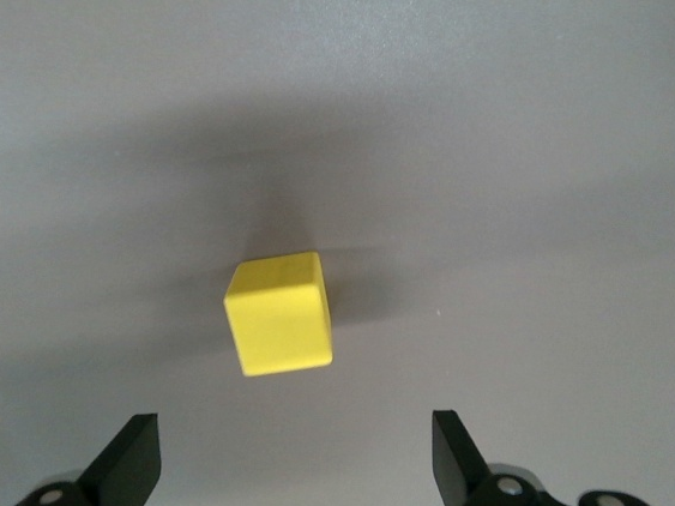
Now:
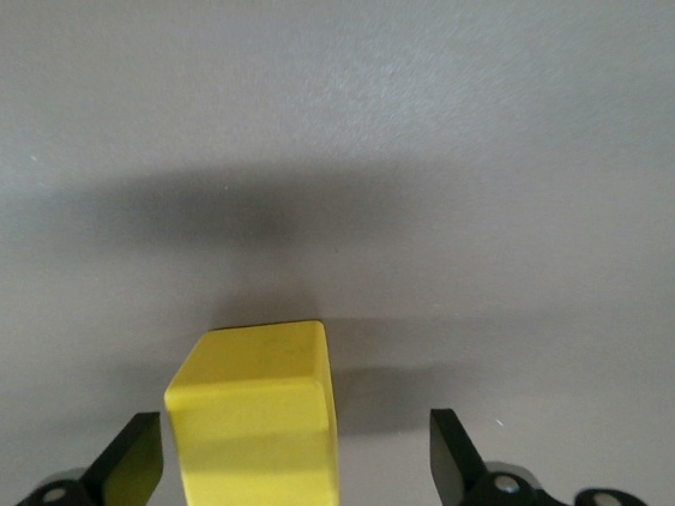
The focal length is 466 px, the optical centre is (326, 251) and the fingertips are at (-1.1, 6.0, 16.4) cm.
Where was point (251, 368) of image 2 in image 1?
[274, 283]
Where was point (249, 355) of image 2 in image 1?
[272, 275]
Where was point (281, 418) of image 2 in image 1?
[295, 310]
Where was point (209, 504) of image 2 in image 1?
[255, 363]
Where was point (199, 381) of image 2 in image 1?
[243, 291]
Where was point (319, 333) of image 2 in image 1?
[316, 259]
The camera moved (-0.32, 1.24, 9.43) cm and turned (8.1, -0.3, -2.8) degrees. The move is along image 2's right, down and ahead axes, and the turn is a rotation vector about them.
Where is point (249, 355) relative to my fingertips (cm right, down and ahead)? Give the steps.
Same point in image 1: (272, 275)
Lens distortion: small
Without the rotation = (272, 275) rotated by (-8.1, 0.3, 2.8) degrees = (271, 339)
Disparity in x = 271 - 249 = 22 px
Pixels from centre = 271 - 326 = -55 px
Depth = (focal length * move right - pixels from centre * move ahead) / disparity = (466 * (-0.32) - (-55) * 9.43) / 22 = (-149.12 - (-518.65)) / 22 = 369.53 / 22 = 16.8 cm
Right of the camera = (x - centre x) * depth / focal length = (249 - 326) * 16.8 / 466 = -2.8 cm
Down from the camera = (y - centre y) * depth / focal length = (355 - 251) * 16.8 / 466 = 3.7 cm
From the fingertips = (right, down, depth) - fingertips = (-2.8, 3.7, 16.8) - (-1.1, 6.0, 16.4) = (-1.7, -2.3, 0.4) cm
If I closed now, would that point be between the fingertips? no
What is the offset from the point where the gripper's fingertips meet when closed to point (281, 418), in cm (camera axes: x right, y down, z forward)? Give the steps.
Same point in image 1: (295, 310)
Lens distortion: small
Without the rotation = (295, 310) rotated by (-8.1, 0.3, 2.8) degrees = (292, 377)
Disparity in y = 377 - 418 = -41 px
Pixels from centre = 377 - 251 = 126 px
Depth = (focal length * move down - pixels from centre * move ahead) / disparity = (466 * 1.24 - 126 * 9.43) / (-41) = (577.84 - 1188.18) / (-41) = -610.34 / (-41) = 14.9 cm
Right of the camera = (x - centre x) * depth / focal length = (281 - 326) * 14.9 / 466 = -1.4 cm
Down from the camera = (y - centre y) * depth / focal length = (418 - 251) * 14.9 / 466 = 5.3 cm
From the fingertips = (right, down, depth) - fingertips = (-1.4, 5.3, 14.9) - (-1.1, 6.0, 16.4) = (-0.3, -0.7, -1.5) cm
If I closed now, would that point be between the fingertips? yes
